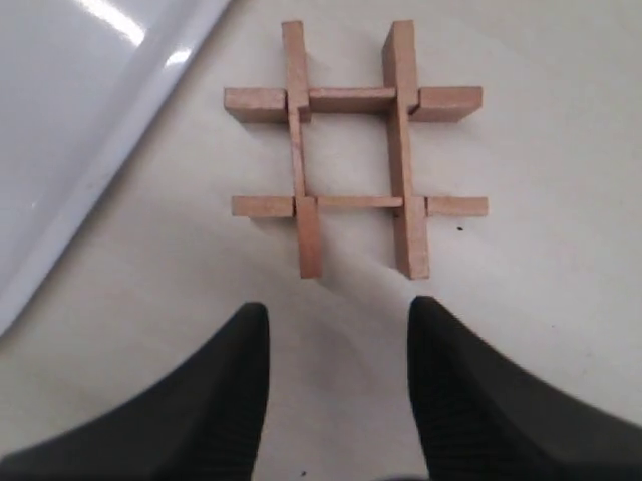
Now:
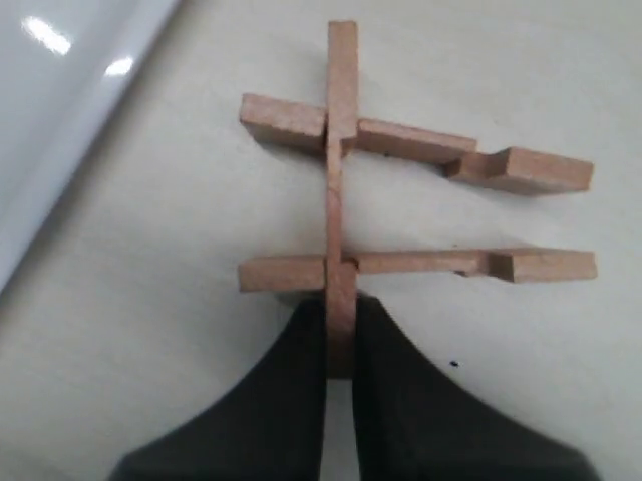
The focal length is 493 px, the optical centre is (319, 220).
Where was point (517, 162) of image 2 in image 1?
moved
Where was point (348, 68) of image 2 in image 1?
moved
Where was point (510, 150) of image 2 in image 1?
moved
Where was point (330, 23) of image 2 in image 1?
moved
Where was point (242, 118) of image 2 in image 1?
moved
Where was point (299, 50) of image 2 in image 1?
out of view
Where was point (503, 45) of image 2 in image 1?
out of view
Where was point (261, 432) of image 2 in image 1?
on the gripper
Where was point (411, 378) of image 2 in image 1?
on the gripper
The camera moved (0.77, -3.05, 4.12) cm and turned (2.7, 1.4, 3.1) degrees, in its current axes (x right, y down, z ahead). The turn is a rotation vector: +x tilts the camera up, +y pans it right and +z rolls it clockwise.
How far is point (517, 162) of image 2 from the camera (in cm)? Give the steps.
In image 1: it moved, so can't triangulate
Depth by eye: about 10.3 cm
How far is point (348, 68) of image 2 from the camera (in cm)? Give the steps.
In image 1: it moved, so can't triangulate
Depth by eye: about 10.2 cm
